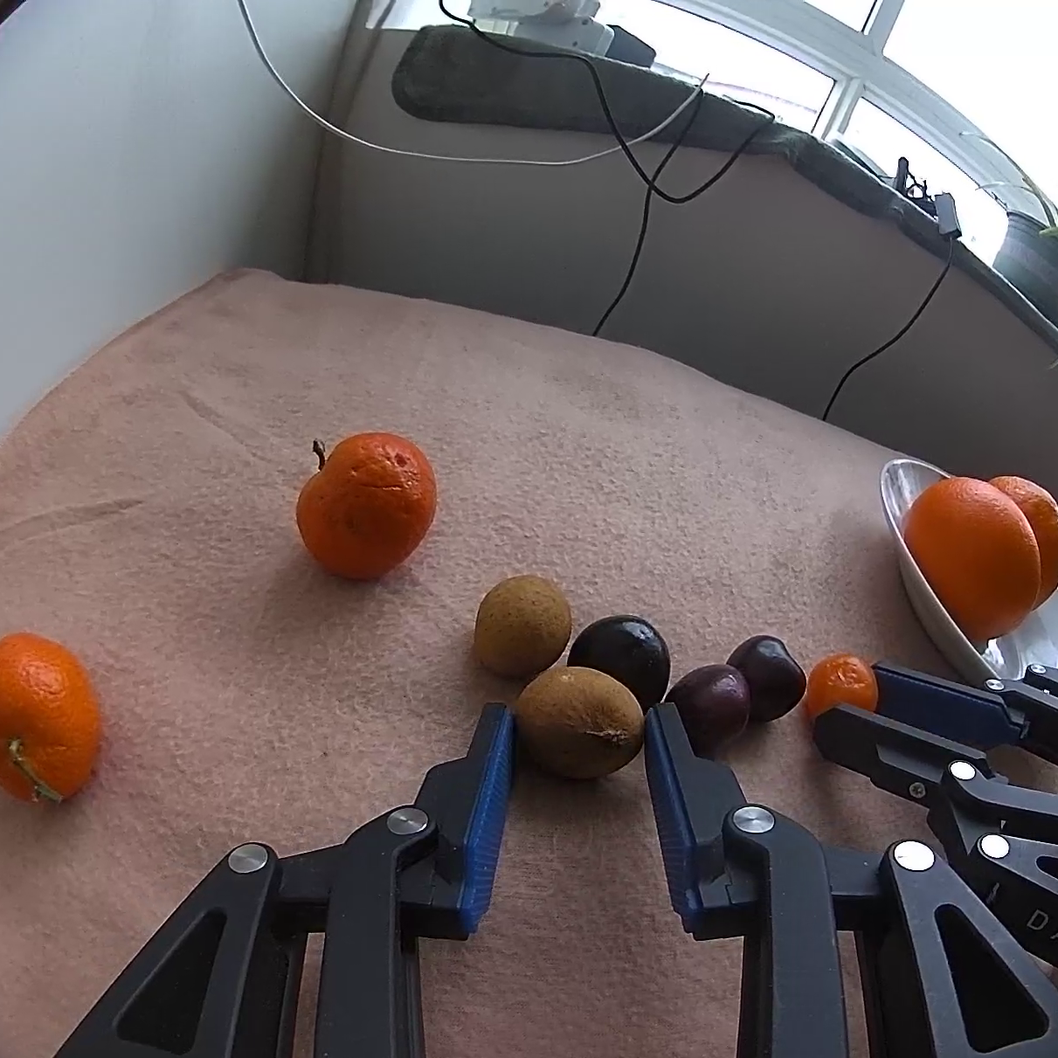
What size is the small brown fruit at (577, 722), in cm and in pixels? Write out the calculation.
Physical size ≈ 2.8 cm
Endpoints: (516, 722), (643, 722)
Size in pixels = 643 - 516 = 127 px
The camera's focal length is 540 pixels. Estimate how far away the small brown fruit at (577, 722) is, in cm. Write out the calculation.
Distance from the camera = focal length * physical size / size in pixels = 540 * 2.8 / 127 = 11.9 cm
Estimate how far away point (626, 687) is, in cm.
13.5
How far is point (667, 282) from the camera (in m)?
0.388
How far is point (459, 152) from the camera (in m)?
0.309
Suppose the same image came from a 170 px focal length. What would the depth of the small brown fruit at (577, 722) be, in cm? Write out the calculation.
Distance from the camera = focal length * physical size / size in pixels = 170 * 2.8 / 127 = 3.7 cm
